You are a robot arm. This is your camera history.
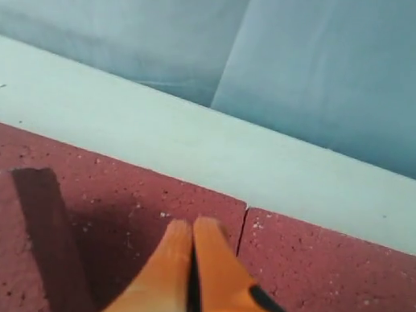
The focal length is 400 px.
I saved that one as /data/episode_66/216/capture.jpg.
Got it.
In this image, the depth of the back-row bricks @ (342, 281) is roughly 0.229 metres.
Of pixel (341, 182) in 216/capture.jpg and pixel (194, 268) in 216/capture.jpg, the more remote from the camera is pixel (341, 182) in 216/capture.jpg.
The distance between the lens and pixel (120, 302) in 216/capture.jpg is 0.074 metres.
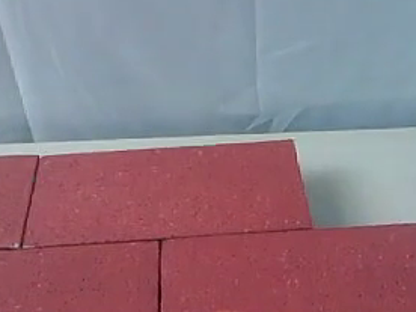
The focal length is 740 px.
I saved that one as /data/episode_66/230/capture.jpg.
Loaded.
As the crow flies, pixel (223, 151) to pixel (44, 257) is 0.190 metres.
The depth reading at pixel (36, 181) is 0.661 metres.
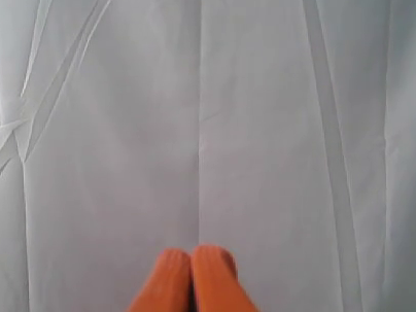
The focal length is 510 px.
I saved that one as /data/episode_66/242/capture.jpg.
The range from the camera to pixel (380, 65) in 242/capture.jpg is 0.708 metres.
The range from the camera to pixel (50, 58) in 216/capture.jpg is 0.304 metres.
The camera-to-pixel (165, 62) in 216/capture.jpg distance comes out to 0.305 metres.
